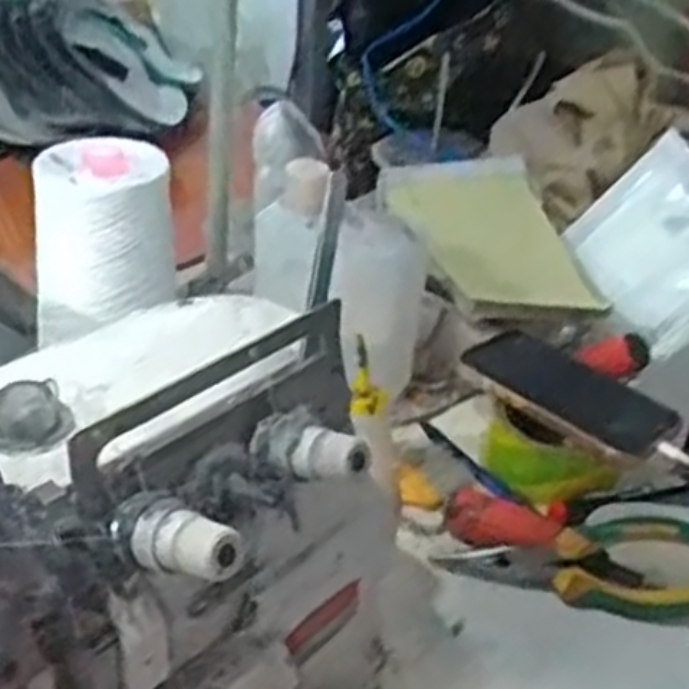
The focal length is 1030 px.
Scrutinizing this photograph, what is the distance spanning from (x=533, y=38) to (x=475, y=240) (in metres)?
0.301

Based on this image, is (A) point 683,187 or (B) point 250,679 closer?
(B) point 250,679

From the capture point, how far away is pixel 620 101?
0.932 metres

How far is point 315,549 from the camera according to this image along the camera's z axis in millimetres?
436

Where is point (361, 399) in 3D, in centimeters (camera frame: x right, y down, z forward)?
(1.0, 3.4, 63.0)

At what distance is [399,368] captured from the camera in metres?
0.702

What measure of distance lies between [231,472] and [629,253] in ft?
1.712

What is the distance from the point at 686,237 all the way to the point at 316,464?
503 mm

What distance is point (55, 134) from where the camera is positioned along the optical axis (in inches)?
49.37

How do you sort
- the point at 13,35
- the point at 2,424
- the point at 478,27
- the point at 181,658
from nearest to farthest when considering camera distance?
the point at 2,424
the point at 181,658
the point at 478,27
the point at 13,35

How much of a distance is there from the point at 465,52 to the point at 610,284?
0.287m

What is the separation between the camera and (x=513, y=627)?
57.3 cm

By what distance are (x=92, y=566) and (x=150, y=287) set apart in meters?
0.346

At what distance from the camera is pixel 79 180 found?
24.86 inches

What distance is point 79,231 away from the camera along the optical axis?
640 millimetres

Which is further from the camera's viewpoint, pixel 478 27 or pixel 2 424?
pixel 478 27

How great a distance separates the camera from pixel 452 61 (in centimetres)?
96.7

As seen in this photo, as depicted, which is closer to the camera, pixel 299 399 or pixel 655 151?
pixel 299 399

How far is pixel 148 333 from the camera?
1.391ft

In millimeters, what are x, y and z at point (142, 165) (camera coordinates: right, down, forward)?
(-126, -112, 650)

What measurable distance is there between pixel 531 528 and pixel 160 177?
0.306 m

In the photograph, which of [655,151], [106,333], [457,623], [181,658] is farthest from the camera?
[655,151]

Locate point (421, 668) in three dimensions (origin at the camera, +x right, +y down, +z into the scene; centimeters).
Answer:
(4.1, 17.2, 54.0)
